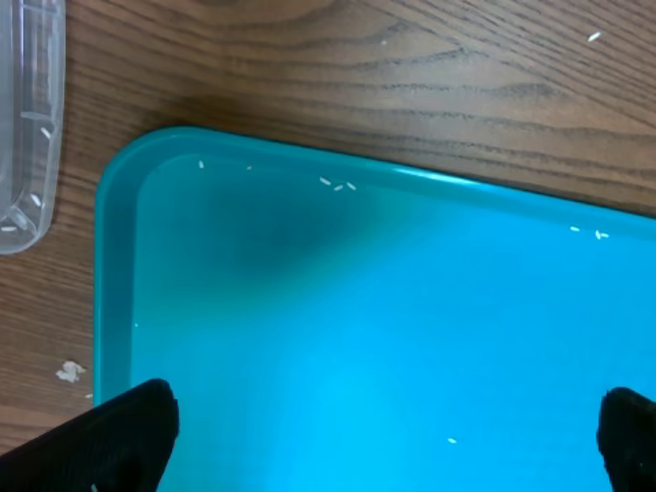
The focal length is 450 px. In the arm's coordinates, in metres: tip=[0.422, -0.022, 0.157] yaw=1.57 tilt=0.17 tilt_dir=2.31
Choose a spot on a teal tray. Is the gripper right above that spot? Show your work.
Teal tray: at (392, 327)
Spot straight below the gripper: (352, 210)
Error right in the image ≈ 0.024 m
Error up in the image ≈ -0.075 m
Image right, in the arm's axes = (cos(yaw), sin(yaw)) = (cos(1.57), sin(1.57)) = (0.001, 1.000)
Image up, in the arm's axes = (-sin(yaw), cos(yaw)) = (-1.000, 0.001)
Move = error right × image right + error up × image up = 0.024 × (0.001, 1.000) + (-0.075) × (-1.000, 0.001) = (0.075, 0.024) m
Target = tip + move = (0.422, -0.022) + (0.075, 0.024) = (0.497, 0.002) m
Distance to move = √(0.075² + 0.024²) = 0.079 m
Lined up (within 0.02 m)? 0.079 ≥ 0.02, so no
